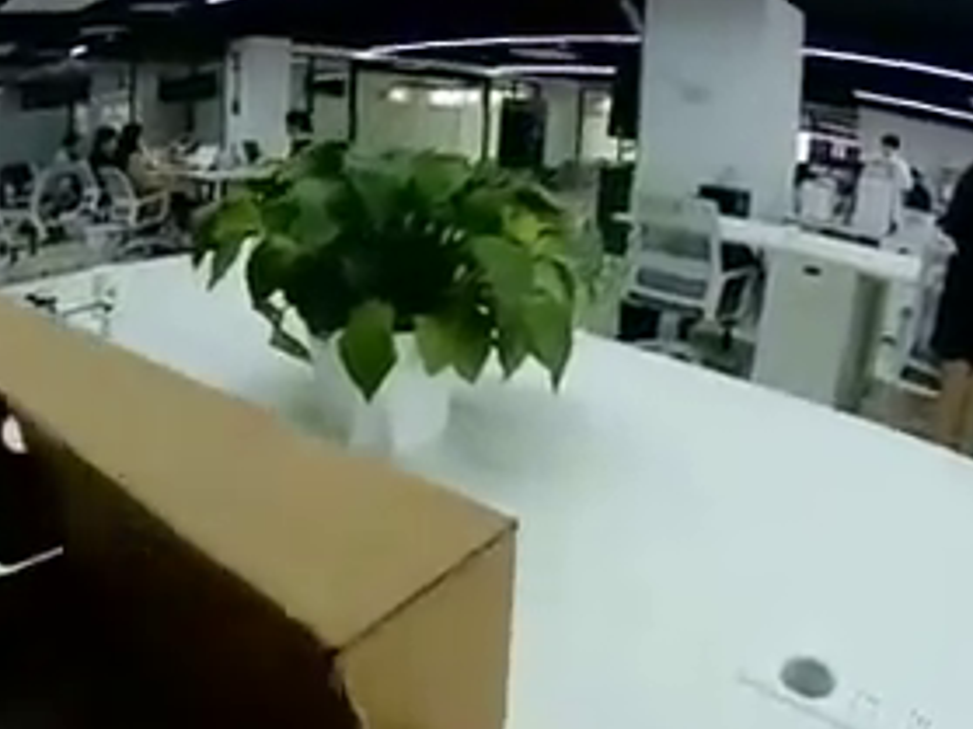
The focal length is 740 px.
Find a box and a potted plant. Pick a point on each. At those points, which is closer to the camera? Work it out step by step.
Box: pixel (238, 552), depth ≈ 11.1 cm
Potted plant: pixel (416, 266), depth ≈ 60.8 cm
Depths: 11.1 < 60.8
Closer to the camera: box
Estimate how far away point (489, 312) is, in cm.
63.7
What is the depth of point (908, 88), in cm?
451.9
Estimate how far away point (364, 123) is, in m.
6.006
